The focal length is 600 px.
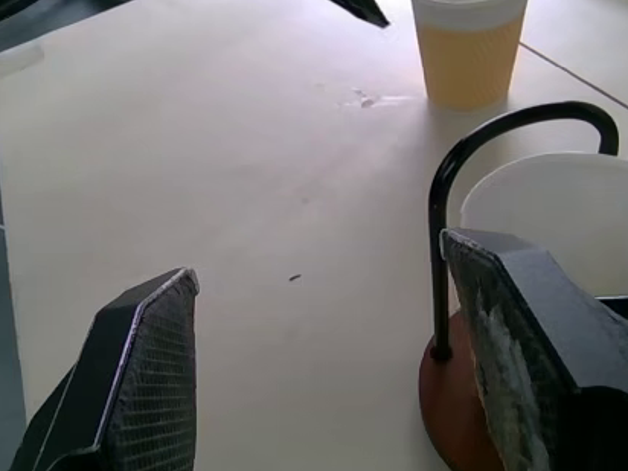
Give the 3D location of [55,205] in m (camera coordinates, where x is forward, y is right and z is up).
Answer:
(0.420, -0.186, 0.022)

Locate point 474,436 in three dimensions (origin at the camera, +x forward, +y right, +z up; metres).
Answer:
(0.252, 0.066, -0.083)

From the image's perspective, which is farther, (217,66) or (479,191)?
(217,66)

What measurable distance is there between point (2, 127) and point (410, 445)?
447 millimetres

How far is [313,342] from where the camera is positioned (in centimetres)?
30.5

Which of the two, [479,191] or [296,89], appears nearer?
[479,191]

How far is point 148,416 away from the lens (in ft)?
0.24

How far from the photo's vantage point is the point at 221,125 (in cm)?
45.2

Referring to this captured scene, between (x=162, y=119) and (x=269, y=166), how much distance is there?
11.8 cm

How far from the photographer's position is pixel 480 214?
21.3 centimetres

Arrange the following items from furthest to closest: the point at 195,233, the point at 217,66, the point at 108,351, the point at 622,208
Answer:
1. the point at 217,66
2. the point at 195,233
3. the point at 622,208
4. the point at 108,351

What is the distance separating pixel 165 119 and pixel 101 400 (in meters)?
0.43

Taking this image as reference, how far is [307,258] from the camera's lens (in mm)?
348

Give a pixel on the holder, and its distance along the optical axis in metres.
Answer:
(461, 406), 0.262 metres

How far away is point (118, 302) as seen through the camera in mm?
82

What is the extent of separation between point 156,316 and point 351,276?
25.4 centimetres

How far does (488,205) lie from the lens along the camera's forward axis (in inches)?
8.43

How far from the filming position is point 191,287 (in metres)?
0.10
